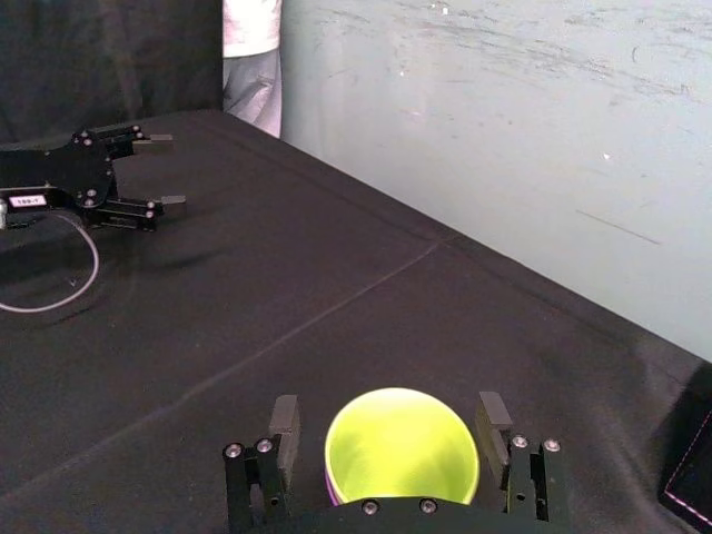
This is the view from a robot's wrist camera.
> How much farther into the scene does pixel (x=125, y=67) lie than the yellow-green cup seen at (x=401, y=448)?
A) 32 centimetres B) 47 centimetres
B
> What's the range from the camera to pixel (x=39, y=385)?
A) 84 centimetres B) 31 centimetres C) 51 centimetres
B
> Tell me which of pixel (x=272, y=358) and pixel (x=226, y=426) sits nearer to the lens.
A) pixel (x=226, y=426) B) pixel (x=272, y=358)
A
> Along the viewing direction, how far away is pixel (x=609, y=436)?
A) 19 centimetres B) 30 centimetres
B
